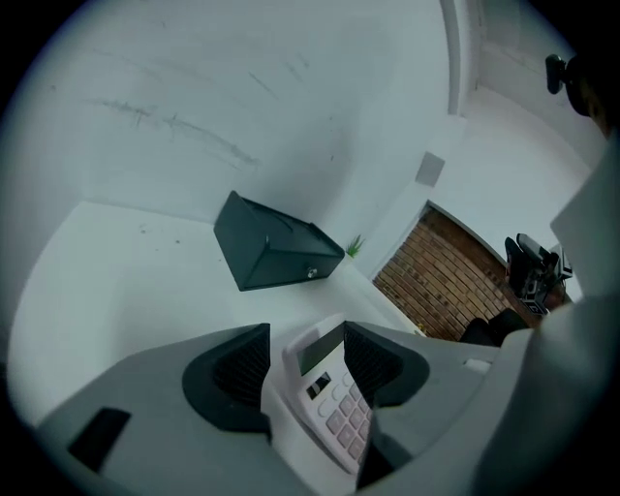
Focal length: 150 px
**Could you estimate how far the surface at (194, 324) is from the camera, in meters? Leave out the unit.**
0.12

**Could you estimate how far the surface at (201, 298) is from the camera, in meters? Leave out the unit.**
0.15

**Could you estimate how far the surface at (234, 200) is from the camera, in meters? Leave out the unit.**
0.24

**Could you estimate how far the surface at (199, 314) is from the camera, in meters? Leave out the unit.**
0.14

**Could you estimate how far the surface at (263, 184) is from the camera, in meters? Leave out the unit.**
0.29

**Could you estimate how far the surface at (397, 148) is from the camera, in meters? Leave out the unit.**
0.51

